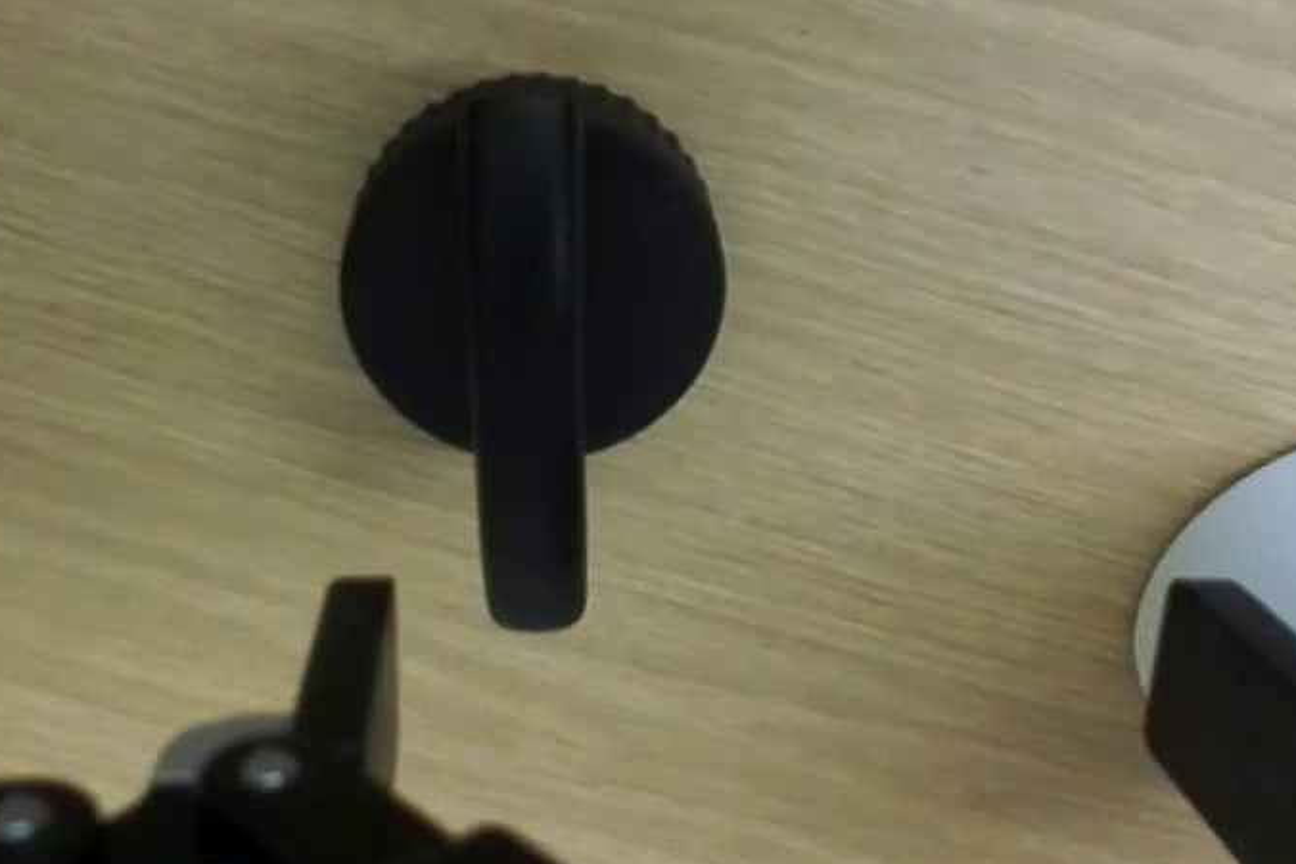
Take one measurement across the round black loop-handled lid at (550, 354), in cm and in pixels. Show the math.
Actual size ≈ 6.3 cm
Edge pixels: (342, 252), (665, 411)
Apparent size = √((665 − 342)² + (411 − 252)²) = 360 px
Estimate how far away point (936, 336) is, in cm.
27.3
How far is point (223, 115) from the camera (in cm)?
25.3
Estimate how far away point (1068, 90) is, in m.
0.246
